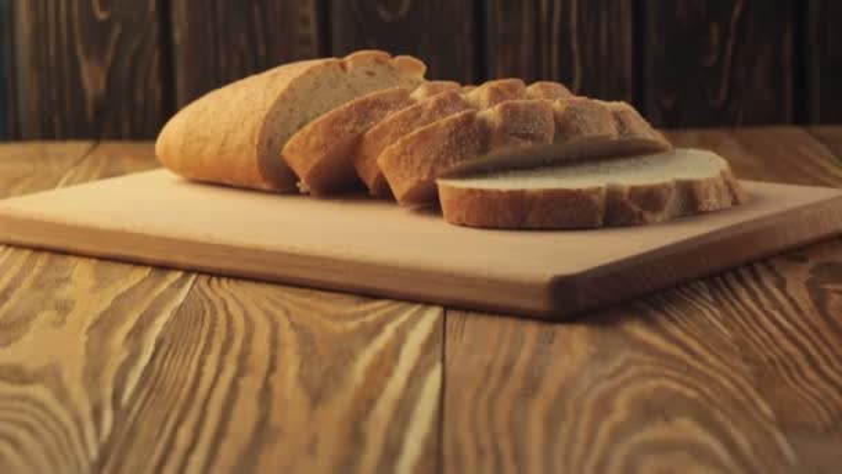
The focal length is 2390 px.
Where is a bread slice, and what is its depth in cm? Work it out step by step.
Location: (593, 191)
Endpoints: (443, 205), (737, 183)
Span in pixels = √((737 − 443)² + (205 − 183)²) = 295 px
True span ≈ 12.0 cm
Depth = focal length × true span ÷ span in pixels = 2390 × 12.0 ÷ 295 = 97.2 cm
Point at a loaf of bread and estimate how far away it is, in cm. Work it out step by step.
Location: (442, 147)
Endpoints: (172, 118), (741, 189)
Span in pixels = √((741 − 172)² + (189 − 118)²) = 573 px
True span ≈ 24.9 cm
Depth = focal length × true span ÷ span in pixels = 2390 × 24.9 ÷ 573 = 103.9 cm
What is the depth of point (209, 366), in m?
0.84
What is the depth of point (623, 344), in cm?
85.2
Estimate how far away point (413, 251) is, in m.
0.93
